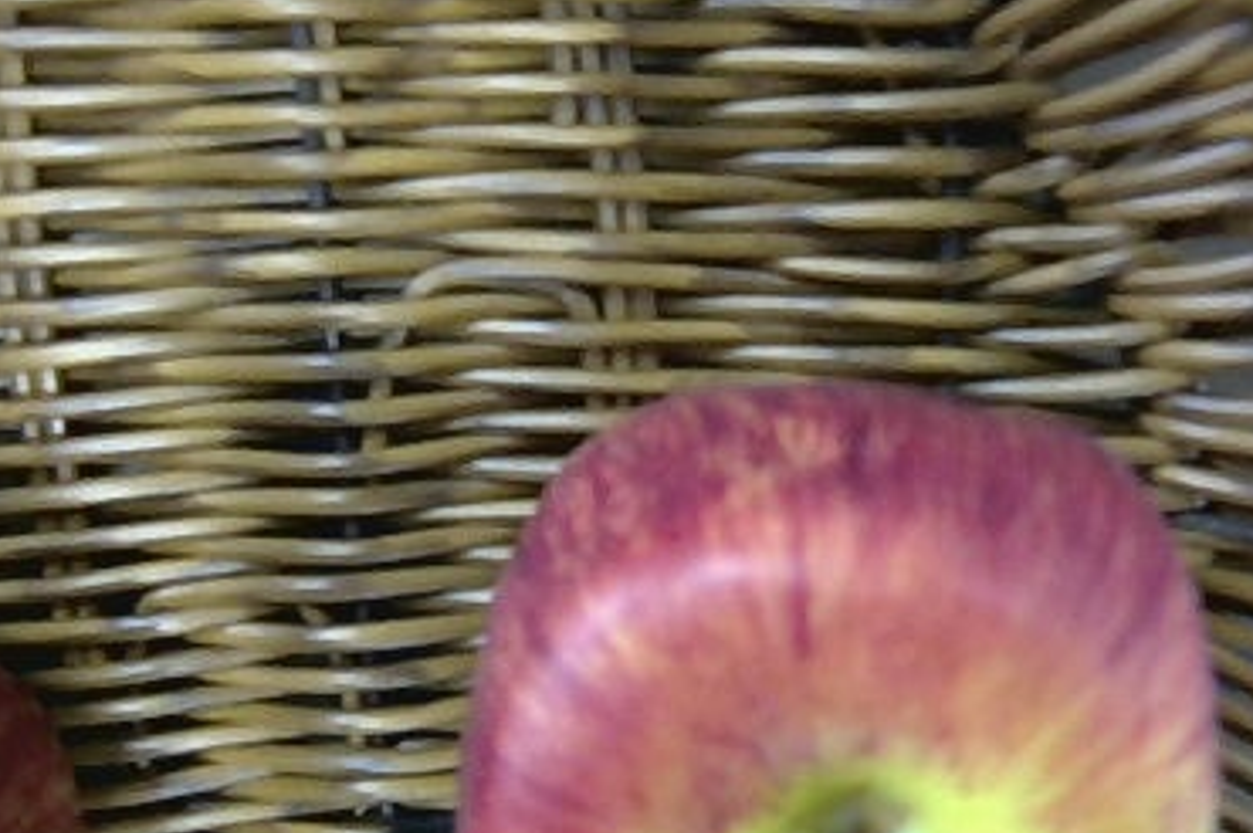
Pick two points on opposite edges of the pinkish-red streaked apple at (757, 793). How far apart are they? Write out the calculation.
Real size ~ 5.8 cm
Endpoints: (462, 778), (1212, 817)
Size in pixels = sqrt((1212 - 462)**2 + (817 - 778)**2) = 751 px
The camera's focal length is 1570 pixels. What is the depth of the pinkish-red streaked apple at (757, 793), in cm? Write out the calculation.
Distance from the camera = focal length * real size / size in pixels = 1570 * 5.8 / 751 = 12.1 cm
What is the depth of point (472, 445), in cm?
18.8
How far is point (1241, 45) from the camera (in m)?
0.163
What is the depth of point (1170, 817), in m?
0.120
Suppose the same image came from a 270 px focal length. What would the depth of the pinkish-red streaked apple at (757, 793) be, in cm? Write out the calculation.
Distance from the camera = focal length * real size / size in pixels = 270 * 5.8 / 751 = 2.1 cm
